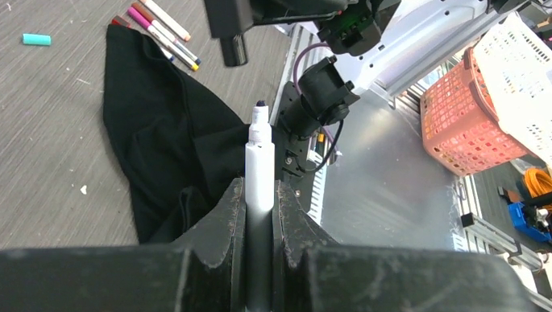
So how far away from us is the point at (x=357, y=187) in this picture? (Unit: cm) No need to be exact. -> 65
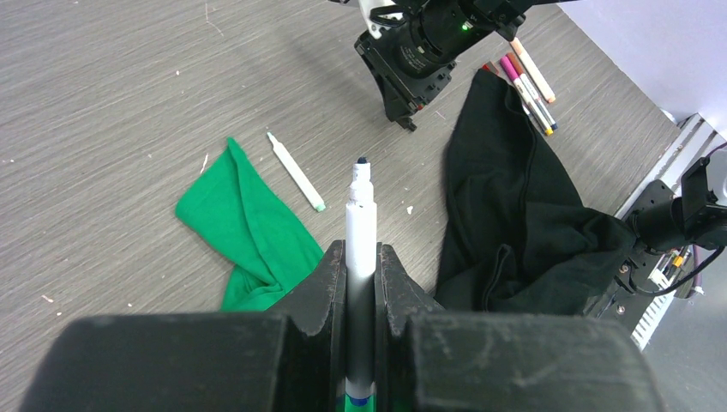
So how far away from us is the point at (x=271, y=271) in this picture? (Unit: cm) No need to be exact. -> 36
